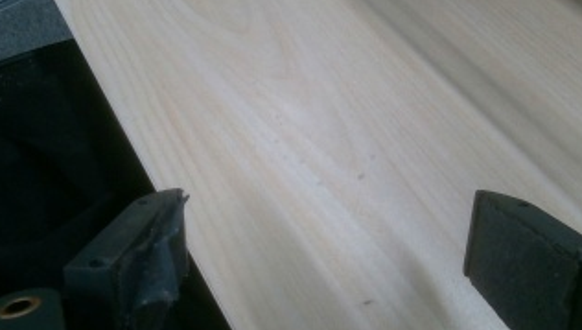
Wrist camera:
- Order pixel 325,279 and pixel 81,163 by distance to the camera: which is closest?
- Pixel 325,279.
- Find the distance between pixel 325,279 and pixel 459,61. (in cm) Write numbers in words.
- Ten centimetres.
- Pixel 525,89 vs pixel 91,4: is the first one nearer the camera? Answer yes or no.
- Yes.
